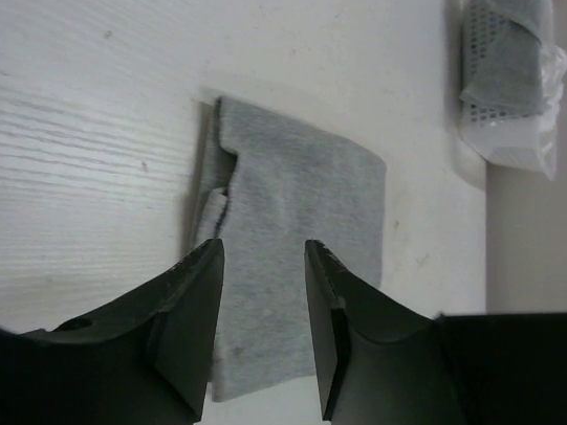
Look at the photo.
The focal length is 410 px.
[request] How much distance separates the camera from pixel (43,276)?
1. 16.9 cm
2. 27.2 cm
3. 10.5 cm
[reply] 1. 16.9 cm
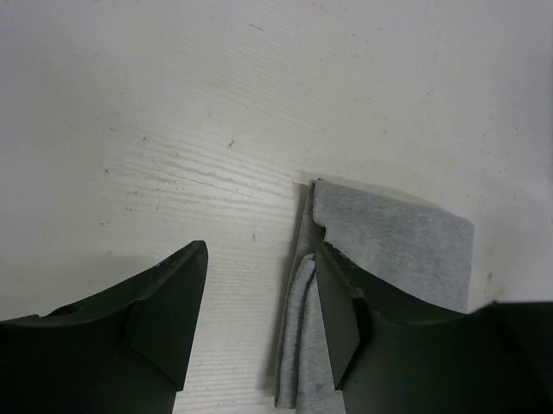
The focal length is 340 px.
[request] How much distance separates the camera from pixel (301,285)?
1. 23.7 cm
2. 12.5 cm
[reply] 1. 23.7 cm
